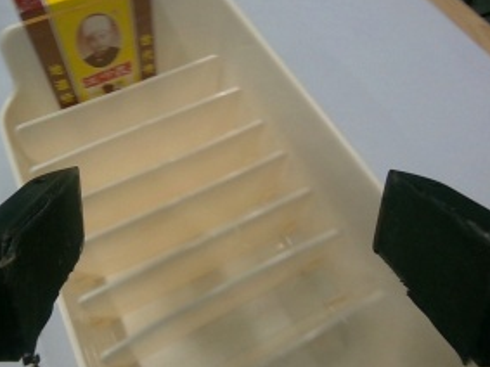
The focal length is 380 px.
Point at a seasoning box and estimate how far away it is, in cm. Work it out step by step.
Pixel: (83, 4)
Opposite edges: (33, 44), (149, 4)
Apparent size = √((149 - 33)² + (44 - 4)²) = 123 px
Real size ≈ 5.6 cm
Depth = focal length · real size / apparent size = 380 · 5.6 / 123 = 17.3 cm
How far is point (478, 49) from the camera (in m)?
0.33
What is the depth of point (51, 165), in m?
0.19
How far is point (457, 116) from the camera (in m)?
0.30
